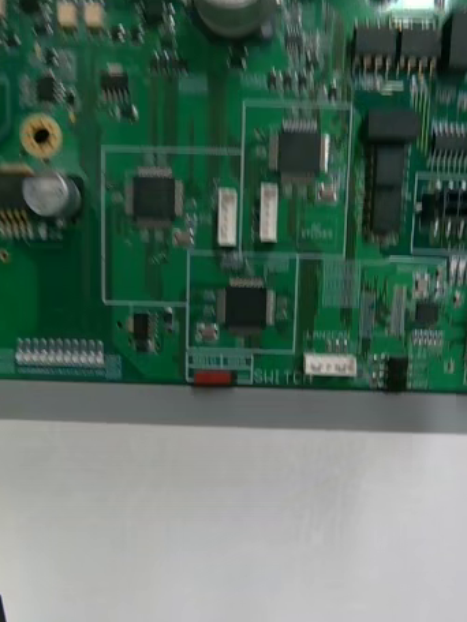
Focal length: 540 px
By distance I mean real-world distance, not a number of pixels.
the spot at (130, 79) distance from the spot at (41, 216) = 3.8 cm.
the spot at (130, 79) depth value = 12.9 cm.
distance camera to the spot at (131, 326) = 13.3 cm.
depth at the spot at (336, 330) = 13.1 cm.
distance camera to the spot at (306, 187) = 12.9 cm.
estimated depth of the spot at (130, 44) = 12.8 cm.
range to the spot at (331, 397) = 13.3 cm.
